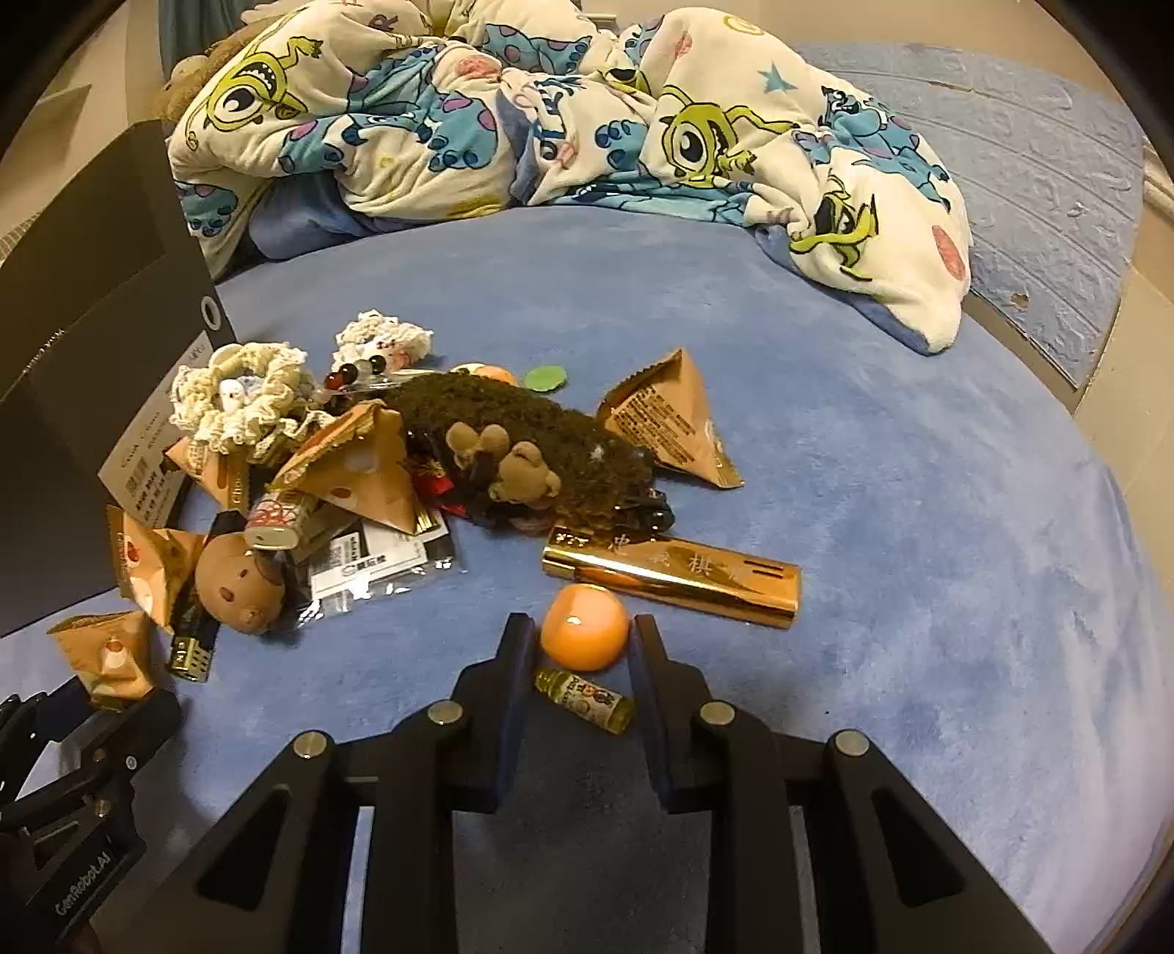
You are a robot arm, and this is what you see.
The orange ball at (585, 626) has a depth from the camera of 11.4 cm.
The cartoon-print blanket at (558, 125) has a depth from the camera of 44.2 cm.
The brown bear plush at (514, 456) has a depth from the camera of 12.4 cm.
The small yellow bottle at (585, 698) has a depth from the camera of 10.9 cm.
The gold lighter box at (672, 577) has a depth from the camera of 12.8 cm.
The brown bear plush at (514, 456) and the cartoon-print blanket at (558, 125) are 58.9 cm apart.
